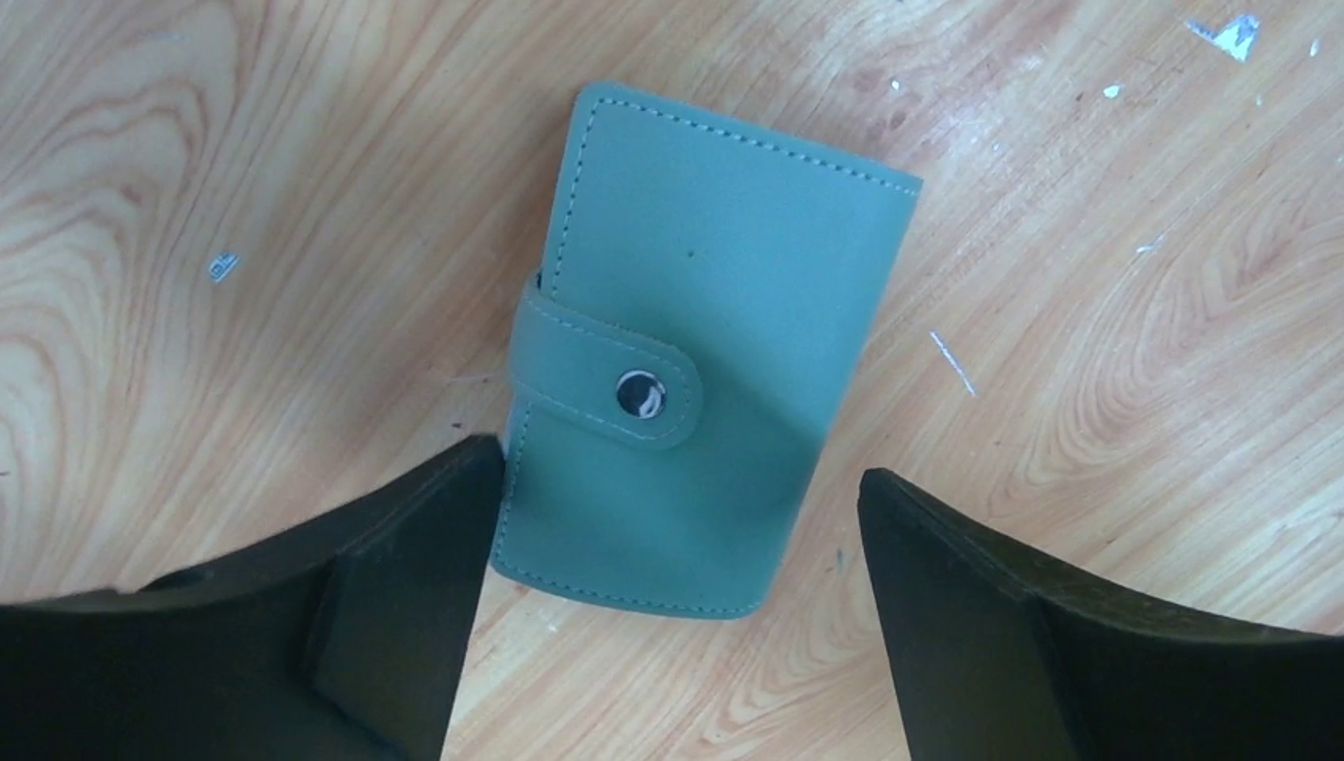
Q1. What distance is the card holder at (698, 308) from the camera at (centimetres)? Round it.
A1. approximately 13 centimetres

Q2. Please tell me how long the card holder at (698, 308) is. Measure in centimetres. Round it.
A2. approximately 10 centimetres

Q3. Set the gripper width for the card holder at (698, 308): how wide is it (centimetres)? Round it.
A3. approximately 7 centimetres

